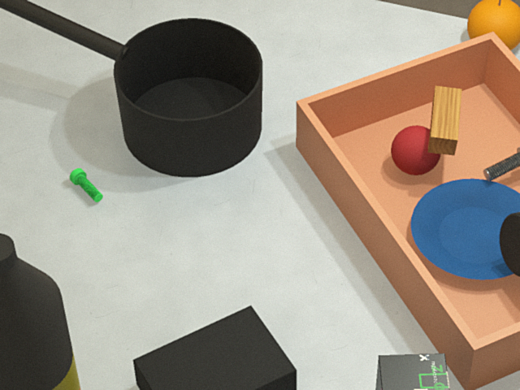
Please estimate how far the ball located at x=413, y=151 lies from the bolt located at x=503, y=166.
approximately 10 cm
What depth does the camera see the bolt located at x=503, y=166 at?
approximately 153 cm
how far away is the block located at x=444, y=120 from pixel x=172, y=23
approximately 34 cm
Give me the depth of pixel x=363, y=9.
approximately 176 cm
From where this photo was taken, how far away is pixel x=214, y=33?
approximately 162 cm
